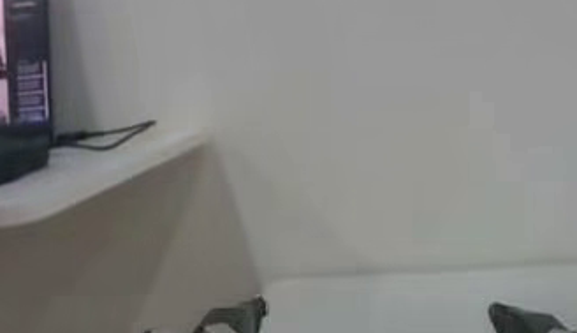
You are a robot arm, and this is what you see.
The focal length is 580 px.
Camera-to-surface at (124, 99) range? [inches]

Roughly 31.3 inches

Need depth of the surface at (291, 244) from the camera. [inches]

Roughly 30.3 inches

Find the distance between the surface at (291, 244) and the surface at (124, 99). [inches]

Roughly 11.4 inches

Does the surface at (245, 222) fall at a range of less than 60 inches from the camera? Return a boolean.

True

